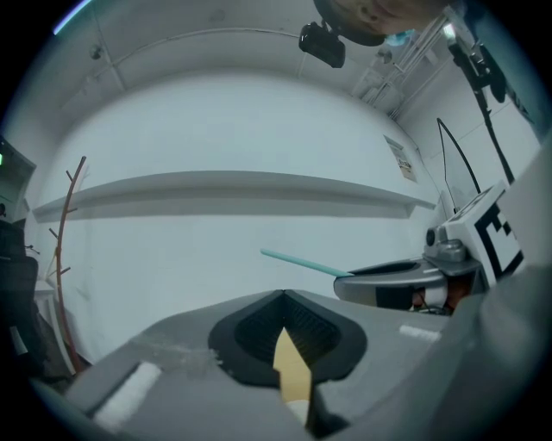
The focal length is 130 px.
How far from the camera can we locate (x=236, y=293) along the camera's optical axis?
0.539m

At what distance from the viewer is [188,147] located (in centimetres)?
51.3

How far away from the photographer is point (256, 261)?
59.4 cm

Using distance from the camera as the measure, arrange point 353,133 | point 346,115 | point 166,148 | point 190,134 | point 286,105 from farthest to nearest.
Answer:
1. point 346,115
2. point 353,133
3. point 286,105
4. point 190,134
5. point 166,148

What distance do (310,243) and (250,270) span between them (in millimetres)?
331

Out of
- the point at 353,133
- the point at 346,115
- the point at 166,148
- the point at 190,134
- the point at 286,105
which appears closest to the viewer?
the point at 166,148

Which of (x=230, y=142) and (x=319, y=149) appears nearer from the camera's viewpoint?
(x=230, y=142)

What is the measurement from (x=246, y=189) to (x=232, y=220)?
0.605 ft

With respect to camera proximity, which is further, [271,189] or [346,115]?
[346,115]

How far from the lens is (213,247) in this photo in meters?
0.570

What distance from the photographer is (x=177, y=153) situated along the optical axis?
1.620ft

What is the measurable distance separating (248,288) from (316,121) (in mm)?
1092

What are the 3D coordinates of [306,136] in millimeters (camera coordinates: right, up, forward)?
(170, 502, 675)

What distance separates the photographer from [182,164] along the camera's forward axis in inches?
19.11

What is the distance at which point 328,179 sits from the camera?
623mm

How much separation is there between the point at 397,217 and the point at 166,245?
1635 millimetres

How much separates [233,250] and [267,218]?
0.758 ft

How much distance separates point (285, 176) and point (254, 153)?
0.599 feet

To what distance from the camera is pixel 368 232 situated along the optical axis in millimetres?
773

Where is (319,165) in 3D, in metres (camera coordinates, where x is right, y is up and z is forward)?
(0.218, 0.291, 0.627)

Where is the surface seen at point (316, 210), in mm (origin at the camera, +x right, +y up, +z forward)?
(227, 65, 730)

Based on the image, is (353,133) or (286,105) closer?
(286,105)

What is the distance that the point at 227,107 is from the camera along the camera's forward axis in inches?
25.17
